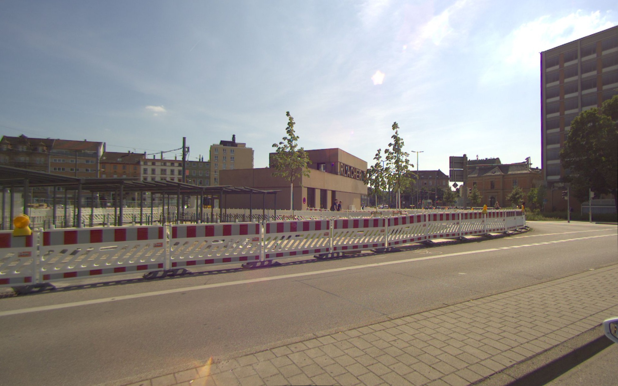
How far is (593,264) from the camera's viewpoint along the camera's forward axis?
6.49 m

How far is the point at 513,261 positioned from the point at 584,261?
1593 millimetres

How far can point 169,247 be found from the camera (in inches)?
397

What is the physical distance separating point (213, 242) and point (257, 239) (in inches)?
69.2

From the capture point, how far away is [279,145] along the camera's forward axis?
15.7 meters

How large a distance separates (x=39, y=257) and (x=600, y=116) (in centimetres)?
6376

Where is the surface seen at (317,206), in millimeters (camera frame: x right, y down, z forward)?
(491, 920, 26881)

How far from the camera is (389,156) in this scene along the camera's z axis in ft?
58.9

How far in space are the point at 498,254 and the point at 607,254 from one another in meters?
2.67

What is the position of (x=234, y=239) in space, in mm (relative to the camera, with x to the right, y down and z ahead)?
(-2868, 1597, 11872)

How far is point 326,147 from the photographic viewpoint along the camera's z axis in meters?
36.2

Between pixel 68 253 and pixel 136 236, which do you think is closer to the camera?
pixel 136 236

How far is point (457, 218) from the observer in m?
12.7

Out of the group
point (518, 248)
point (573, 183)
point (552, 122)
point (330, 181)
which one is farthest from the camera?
point (552, 122)

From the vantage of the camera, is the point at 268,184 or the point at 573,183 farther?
the point at 573,183

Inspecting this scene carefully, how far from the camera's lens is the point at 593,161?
4650cm

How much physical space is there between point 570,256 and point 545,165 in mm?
85418

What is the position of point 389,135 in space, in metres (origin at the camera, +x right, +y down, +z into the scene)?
(4.47, -3.27, 18.03)

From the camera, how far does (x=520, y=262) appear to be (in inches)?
289

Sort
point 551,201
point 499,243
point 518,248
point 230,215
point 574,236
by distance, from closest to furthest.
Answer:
point 518,248
point 499,243
point 574,236
point 230,215
point 551,201

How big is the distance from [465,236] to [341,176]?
24.6 m

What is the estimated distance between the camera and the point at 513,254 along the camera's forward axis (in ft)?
28.4

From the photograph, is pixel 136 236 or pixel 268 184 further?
pixel 268 184
